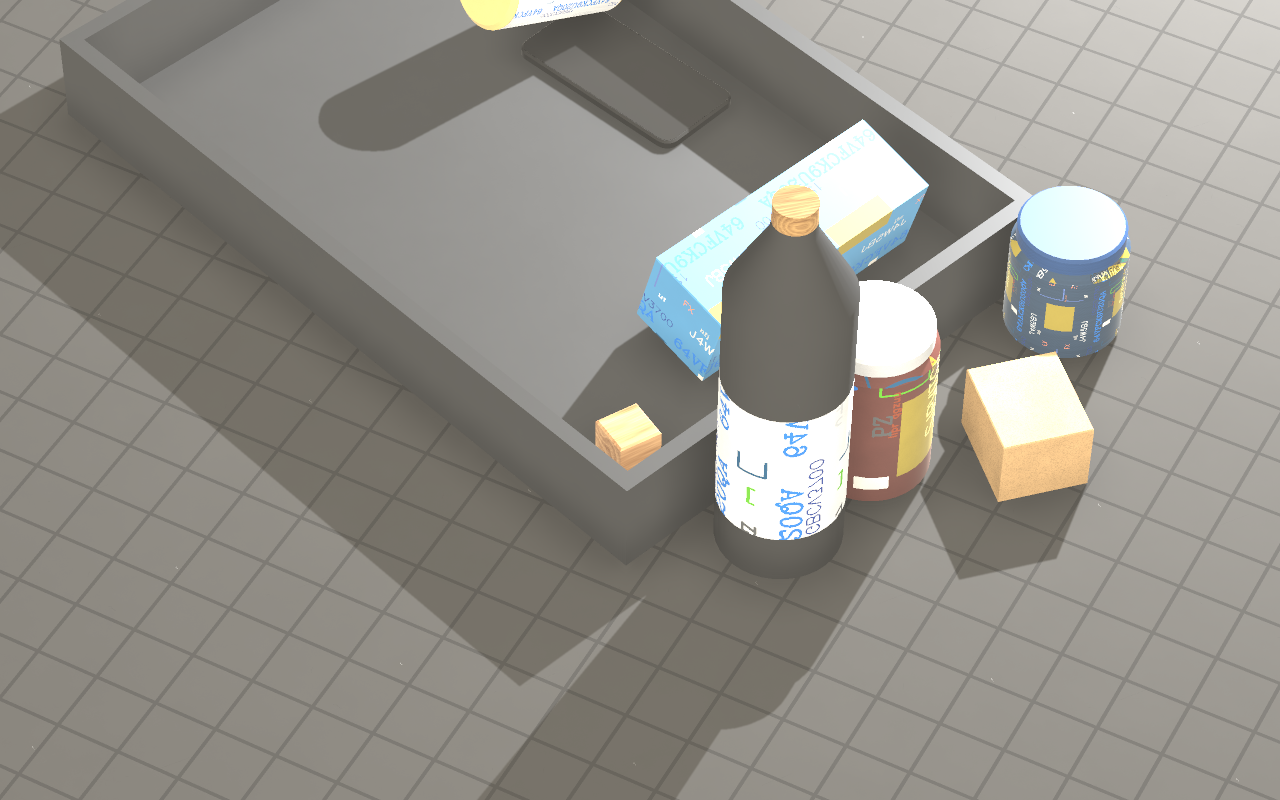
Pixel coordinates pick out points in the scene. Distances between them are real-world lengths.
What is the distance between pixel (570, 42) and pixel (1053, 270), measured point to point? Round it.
Straight line: 0.5 m.
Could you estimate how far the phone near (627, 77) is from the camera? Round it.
The phone near (627, 77) sits about 3.2 m away.
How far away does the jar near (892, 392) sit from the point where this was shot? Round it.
Close to 2.8 m.
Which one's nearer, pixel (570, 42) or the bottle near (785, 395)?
The bottle near (785, 395) is nearer.
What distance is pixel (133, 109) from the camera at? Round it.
About 3.1 m from the camera.
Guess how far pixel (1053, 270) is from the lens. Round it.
Roughly 2.9 m from the viewpoint.
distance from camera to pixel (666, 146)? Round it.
The camera is 3.1 m from pixel (666, 146).
